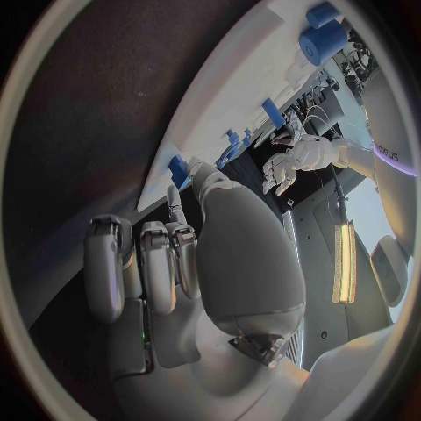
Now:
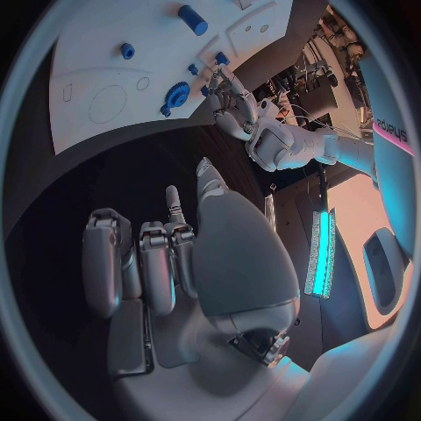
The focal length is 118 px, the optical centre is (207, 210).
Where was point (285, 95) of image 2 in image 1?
[294, 113]
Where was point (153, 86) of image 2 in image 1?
[220, 149]
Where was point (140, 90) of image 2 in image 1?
[212, 154]
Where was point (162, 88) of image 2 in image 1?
[224, 148]
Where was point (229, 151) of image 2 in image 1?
[246, 175]
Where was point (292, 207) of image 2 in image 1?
[311, 220]
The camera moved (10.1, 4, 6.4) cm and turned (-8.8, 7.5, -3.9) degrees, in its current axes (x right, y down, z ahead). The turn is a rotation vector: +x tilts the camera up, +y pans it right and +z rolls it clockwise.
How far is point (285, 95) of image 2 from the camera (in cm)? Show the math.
In image 1: (294, 113)
Lens distortion: too large to triangulate
Depth ~ 95.5 cm
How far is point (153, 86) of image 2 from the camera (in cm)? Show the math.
In image 1: (220, 149)
Lens distortion: too large to triangulate
Depth ~ 15.2 cm
